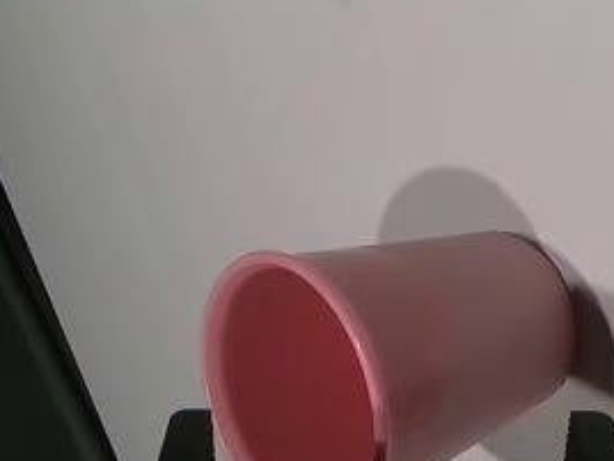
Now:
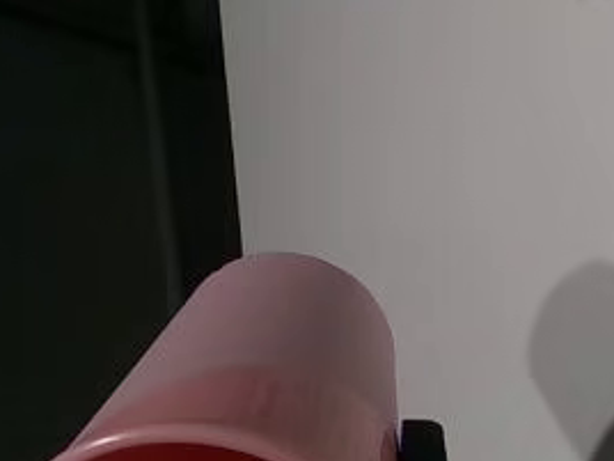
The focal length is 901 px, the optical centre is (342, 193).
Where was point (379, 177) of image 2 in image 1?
[105, 121]
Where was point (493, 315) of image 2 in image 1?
[236, 232]
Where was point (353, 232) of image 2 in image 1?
[101, 182]
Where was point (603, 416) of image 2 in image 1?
hidden
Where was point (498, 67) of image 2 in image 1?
out of view
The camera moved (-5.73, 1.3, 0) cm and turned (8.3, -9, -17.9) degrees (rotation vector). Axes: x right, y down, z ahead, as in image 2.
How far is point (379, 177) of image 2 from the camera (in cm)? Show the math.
Same point in image 1: (105, 121)
Lens distortion: small
Without the rotation = (105, 121) rotated by (-8.3, 9, 17.9) degrees = (263, 204)
Disparity in x = 263 - 379 = -116 px
Pixels from centre = 263 - 342 = -79 px
Depth = (focal length · move right - pixels from centre · move ahead) / disparity = (901 · (-5.73) - (-79) · 0) / (-116) = (-5162.73 - 0) / (-116) = -5162.73 / (-116) = 44.5 cm
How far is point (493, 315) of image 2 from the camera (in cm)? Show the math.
Same point in image 1: (236, 232)
Lens distortion: small
Without the rotation = (236, 232) rotated by (-8.3, 9, 17.9) degrees = (348, 349)
Disparity in x = 348 - 493 = -145 px
Pixels from centre = 348 - 342 = 6 px
Depth = (focal length · move right - pixels from centre · move ahead) / disparity = (901 · (-5.73) - 6 · 0) / (-145) = (-5162.73 - 0) / (-145) = -5162.73 / (-145) = 35.6 cm
